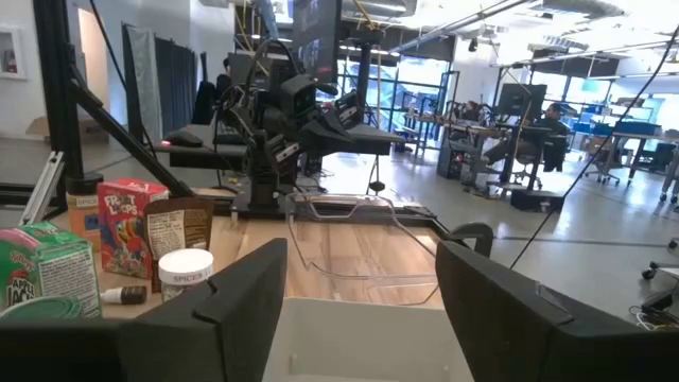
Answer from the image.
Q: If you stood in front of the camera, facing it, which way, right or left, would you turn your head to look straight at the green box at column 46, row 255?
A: Right
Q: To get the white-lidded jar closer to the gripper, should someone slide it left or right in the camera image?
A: Right
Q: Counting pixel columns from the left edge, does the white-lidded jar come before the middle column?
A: Yes
